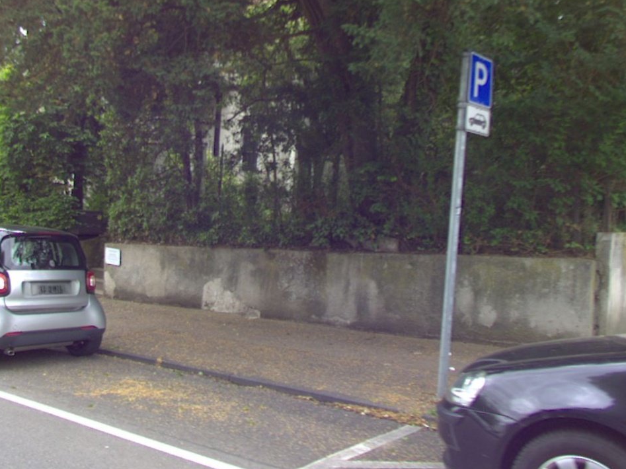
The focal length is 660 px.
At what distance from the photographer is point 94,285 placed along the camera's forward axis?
24.7 feet

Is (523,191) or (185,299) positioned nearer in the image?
(523,191)

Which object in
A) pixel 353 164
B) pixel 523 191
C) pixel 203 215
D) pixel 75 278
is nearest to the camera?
pixel 75 278

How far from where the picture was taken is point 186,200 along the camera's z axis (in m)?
13.5

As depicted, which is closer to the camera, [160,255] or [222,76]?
[222,76]

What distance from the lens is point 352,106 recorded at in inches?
345

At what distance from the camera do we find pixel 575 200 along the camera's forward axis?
778 centimetres

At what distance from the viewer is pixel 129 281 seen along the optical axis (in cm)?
1178

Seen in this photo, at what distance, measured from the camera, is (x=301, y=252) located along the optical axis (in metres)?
9.74

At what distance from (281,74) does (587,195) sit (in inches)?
181

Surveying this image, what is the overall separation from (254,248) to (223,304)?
1.11m

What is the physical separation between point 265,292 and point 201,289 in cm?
133

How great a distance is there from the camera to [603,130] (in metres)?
7.72

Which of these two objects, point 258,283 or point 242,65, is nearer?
point 242,65

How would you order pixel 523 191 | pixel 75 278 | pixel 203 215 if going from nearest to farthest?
pixel 75 278
pixel 523 191
pixel 203 215

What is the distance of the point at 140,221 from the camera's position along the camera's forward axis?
38.4 ft

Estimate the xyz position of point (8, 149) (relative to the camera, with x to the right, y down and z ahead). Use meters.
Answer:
(-6.32, -1.71, 12.88)

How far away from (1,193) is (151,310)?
200 inches

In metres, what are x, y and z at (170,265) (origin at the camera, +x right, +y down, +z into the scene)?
(-2.46, 0.52, 11.19)

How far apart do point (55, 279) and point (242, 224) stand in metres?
4.45

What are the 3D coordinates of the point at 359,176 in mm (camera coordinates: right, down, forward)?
(595, -753, 9011)

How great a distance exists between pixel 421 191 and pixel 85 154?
27.4 ft

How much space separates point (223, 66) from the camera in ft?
22.2
